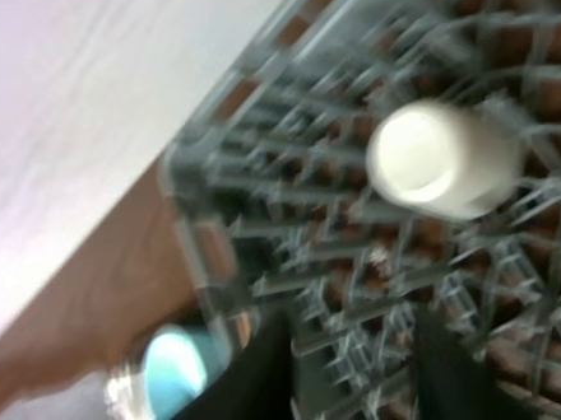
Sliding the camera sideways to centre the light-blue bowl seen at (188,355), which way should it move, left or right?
Left.
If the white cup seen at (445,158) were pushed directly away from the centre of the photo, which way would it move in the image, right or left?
Right.
